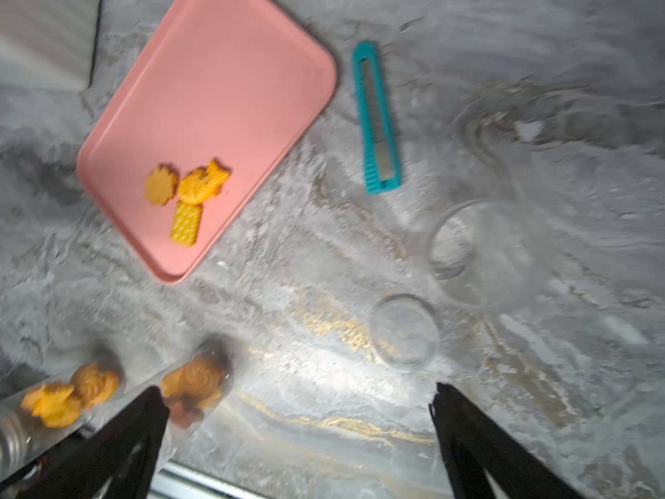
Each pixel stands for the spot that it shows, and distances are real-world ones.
Question: Please determine how far apart the point at (241, 480) and the point at (137, 276) are.
Answer: roughly 267 mm

Question: What's the depth to the point at (329, 465)?
Answer: roughly 308 mm

Question: Guess how far the point at (137, 276) is from the lens.
Answer: roughly 338 mm

